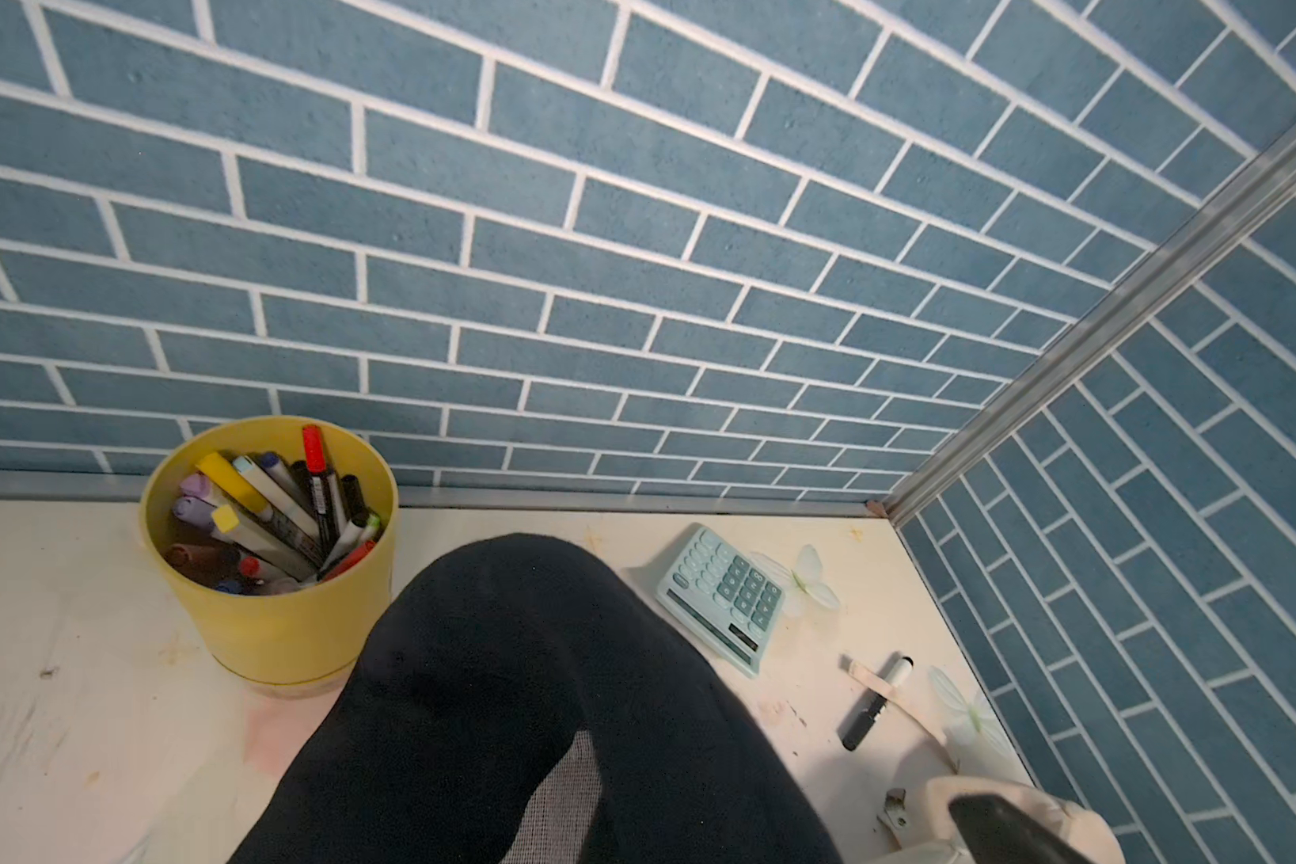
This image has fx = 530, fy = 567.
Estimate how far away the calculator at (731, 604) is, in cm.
52.1
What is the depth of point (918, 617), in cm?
67.8
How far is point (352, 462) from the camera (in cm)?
34.8
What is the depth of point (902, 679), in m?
0.598
